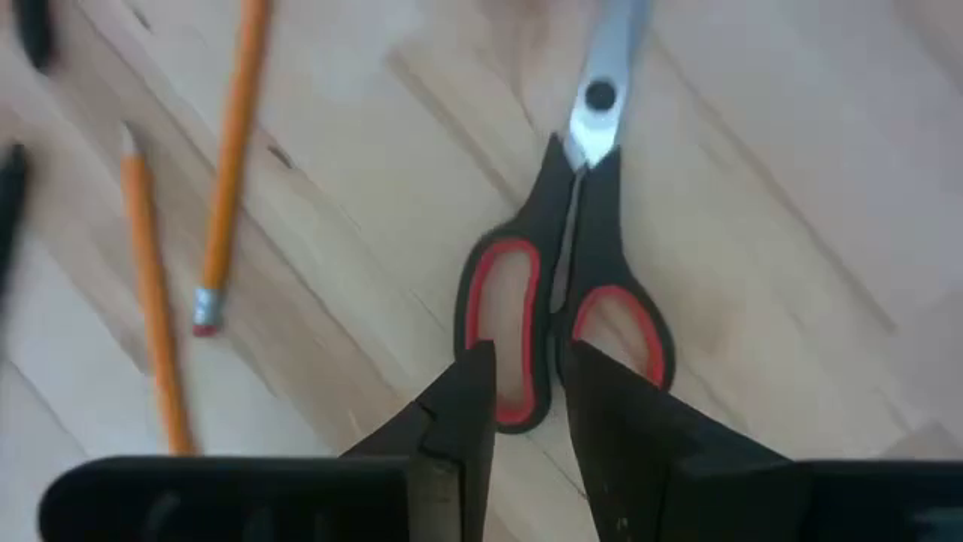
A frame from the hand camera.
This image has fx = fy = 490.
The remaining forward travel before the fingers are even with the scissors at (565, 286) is 0.06 m.
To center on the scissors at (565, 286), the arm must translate right.
